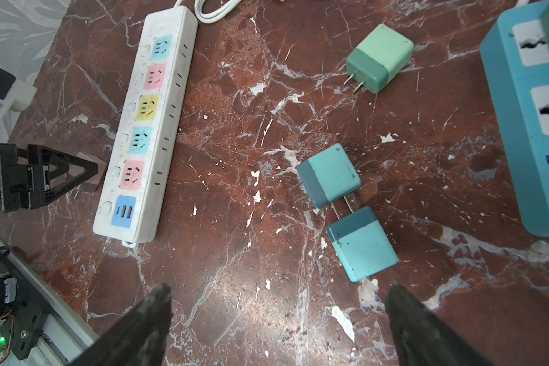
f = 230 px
How far are the tips of the gripper jaws from the blue power strip at [547, 141] (millimetres)? Digits only.

203

